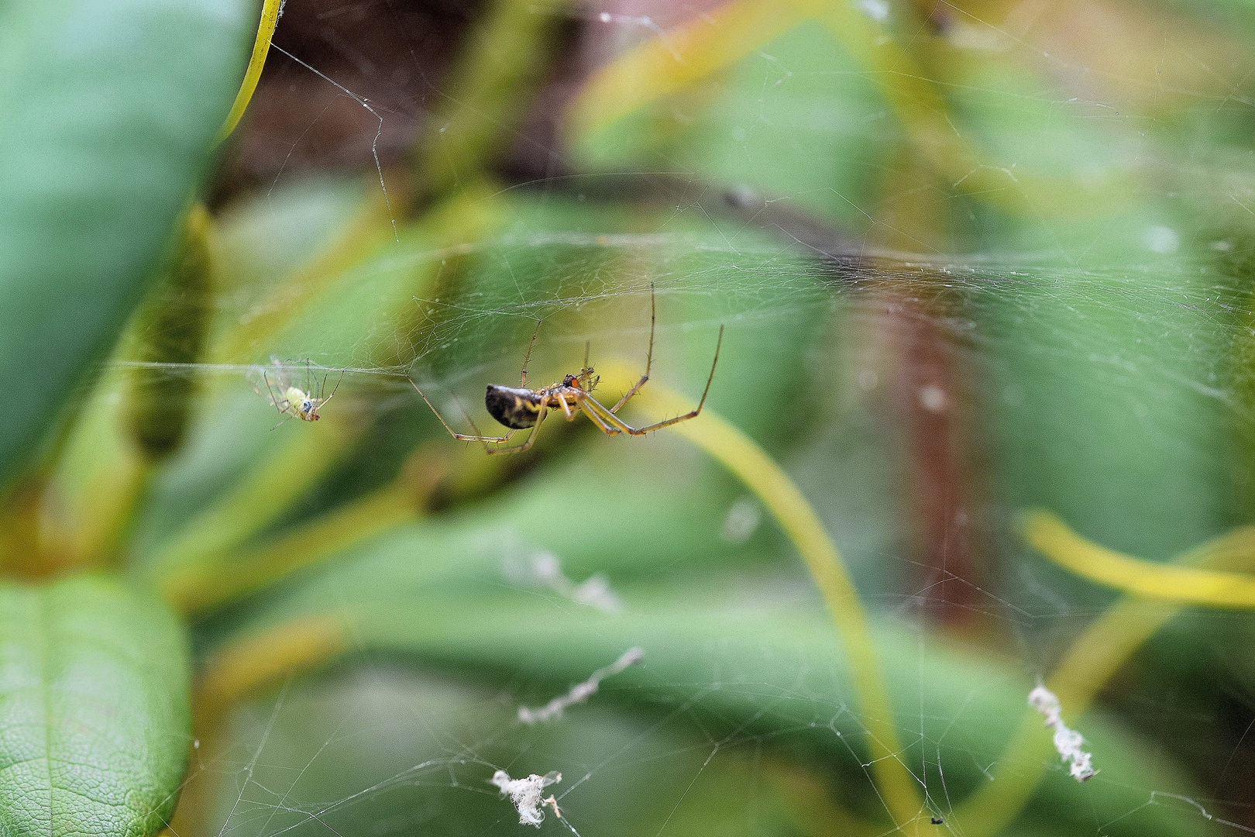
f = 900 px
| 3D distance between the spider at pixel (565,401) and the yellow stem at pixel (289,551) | 2 cm. |
